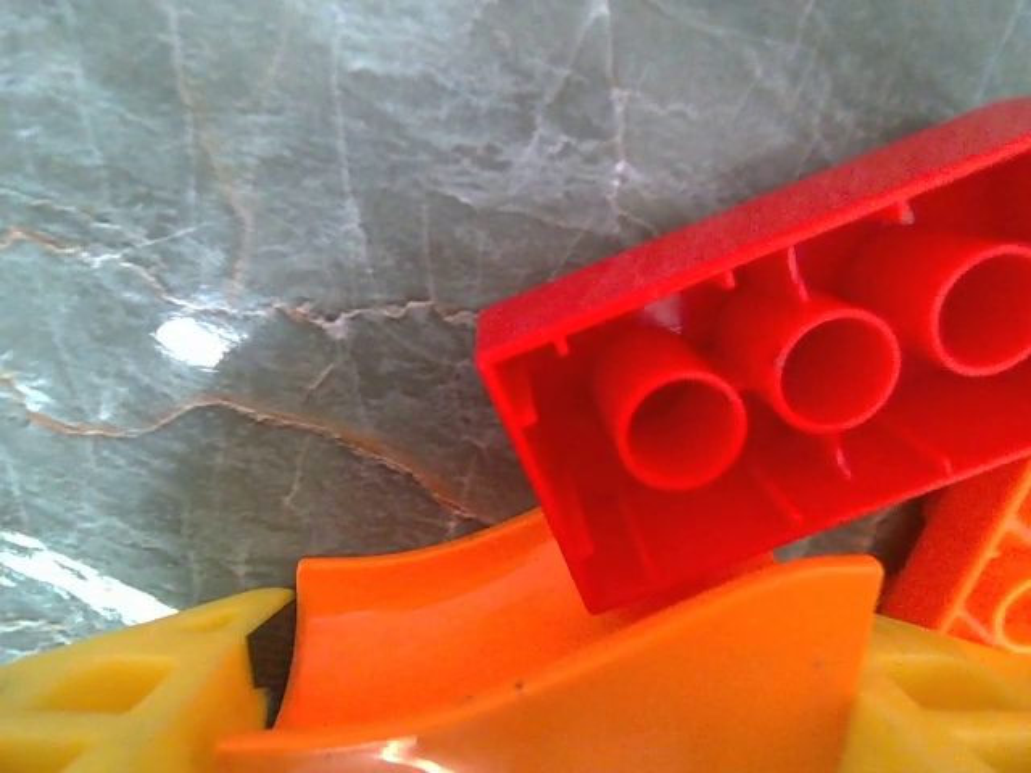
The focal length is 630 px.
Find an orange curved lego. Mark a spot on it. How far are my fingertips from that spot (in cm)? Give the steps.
Where the fingertips would meet: pixel (524, 618), depth: about 9.3 cm
Orange curved lego: pixel (456, 656), depth: about 7.7 cm
Ahead = object depth - fingertip depth = 7.7 - 9.3 = -1.6 cm
Right of the fingertips: about -0.8 cm
Down from the fingertips: about -0.1 cm
Total distance = sqrt(ahead^2 + right^2 + down^2) = sqrt((-1.6)^2 + (-0.8)^2 + (-0.1)^2) = 1.8 cm
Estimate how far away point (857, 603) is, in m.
0.06
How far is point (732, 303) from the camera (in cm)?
6.9
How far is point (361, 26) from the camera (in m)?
0.07
